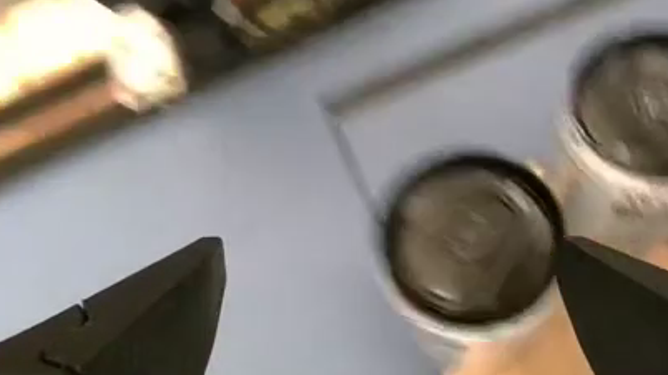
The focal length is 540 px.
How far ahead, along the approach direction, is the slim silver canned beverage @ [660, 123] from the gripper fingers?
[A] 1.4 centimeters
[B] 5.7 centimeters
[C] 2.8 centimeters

B

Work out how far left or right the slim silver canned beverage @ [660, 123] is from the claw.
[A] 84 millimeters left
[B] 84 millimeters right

B

